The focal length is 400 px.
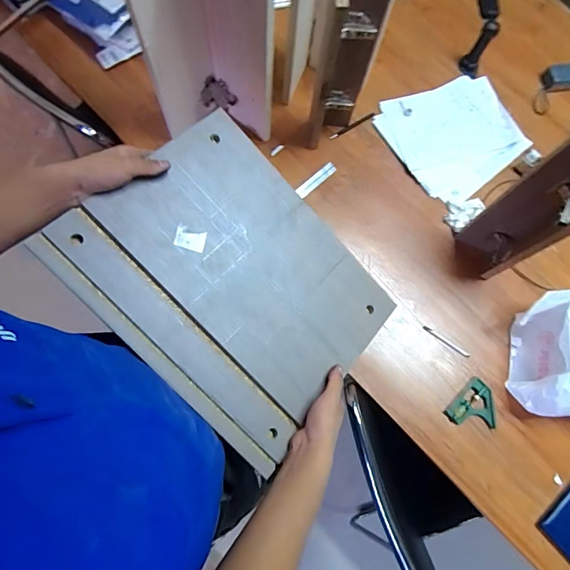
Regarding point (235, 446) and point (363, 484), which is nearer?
point (235, 446)

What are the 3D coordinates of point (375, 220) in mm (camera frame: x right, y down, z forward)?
(210, -149, 933)

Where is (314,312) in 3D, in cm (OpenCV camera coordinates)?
(4.3, 4.1, 59.8)

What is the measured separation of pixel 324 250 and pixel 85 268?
1.092 ft

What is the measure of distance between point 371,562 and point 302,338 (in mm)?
1249

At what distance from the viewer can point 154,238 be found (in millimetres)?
521

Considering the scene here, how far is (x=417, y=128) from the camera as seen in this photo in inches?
39.14

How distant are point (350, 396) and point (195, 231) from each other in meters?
0.48

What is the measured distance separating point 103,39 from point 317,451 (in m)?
1.00

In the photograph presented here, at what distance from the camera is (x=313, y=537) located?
1.47 m

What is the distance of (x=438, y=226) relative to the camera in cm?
93.6

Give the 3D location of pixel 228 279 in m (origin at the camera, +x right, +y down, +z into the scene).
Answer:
(-0.076, -0.007, 0.549)

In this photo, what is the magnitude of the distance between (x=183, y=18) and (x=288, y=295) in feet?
1.86

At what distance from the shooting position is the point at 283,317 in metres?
0.57

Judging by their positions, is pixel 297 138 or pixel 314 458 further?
pixel 297 138

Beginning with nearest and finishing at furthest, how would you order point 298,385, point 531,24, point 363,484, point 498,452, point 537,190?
1. point 298,385
2. point 537,190
3. point 498,452
4. point 531,24
5. point 363,484

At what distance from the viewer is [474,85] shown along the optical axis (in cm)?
102.2

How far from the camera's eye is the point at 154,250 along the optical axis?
0.52 metres

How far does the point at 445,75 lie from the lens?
1.04 m

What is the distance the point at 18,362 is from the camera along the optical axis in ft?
0.91

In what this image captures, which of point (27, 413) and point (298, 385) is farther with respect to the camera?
point (298, 385)

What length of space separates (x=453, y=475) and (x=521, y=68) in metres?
1.05

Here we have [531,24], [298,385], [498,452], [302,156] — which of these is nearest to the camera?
[298,385]
